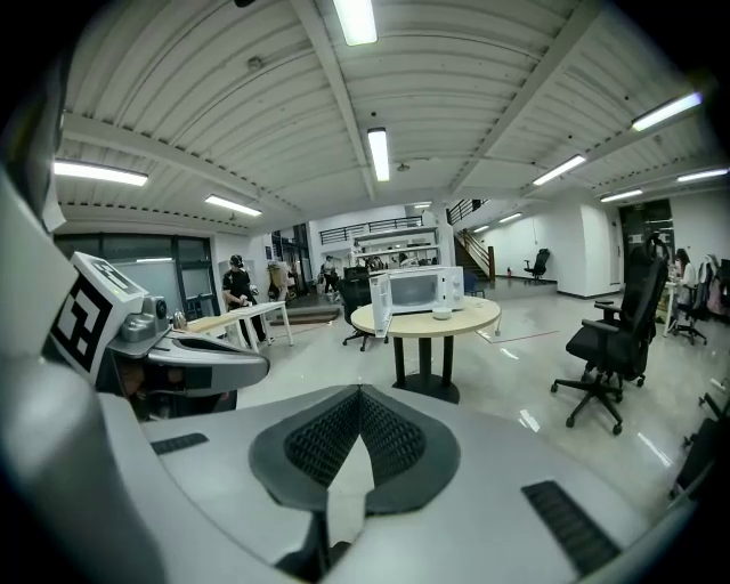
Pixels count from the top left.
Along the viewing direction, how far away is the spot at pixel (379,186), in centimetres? about 344.7 cm
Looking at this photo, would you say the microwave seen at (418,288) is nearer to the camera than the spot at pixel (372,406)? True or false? false
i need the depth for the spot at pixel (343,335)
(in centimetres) about 297.0 cm
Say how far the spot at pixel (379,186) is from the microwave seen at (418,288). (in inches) about 130.9 in
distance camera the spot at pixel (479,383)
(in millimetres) about 1283 mm
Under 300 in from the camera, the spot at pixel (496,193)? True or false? true
